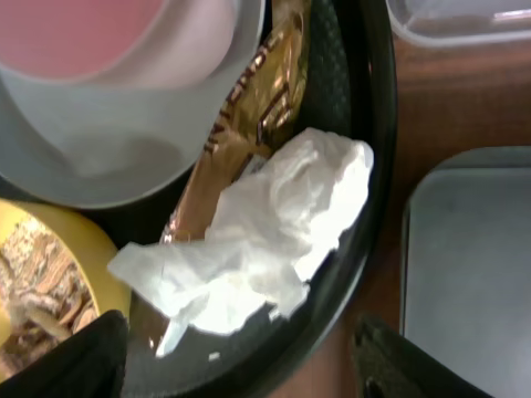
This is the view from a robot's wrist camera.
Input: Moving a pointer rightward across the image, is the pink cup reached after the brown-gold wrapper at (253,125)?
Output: no
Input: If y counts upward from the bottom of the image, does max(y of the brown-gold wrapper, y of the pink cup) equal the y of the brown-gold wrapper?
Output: no
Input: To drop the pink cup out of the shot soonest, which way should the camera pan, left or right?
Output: right
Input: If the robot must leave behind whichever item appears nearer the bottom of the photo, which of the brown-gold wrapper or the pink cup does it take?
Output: the pink cup
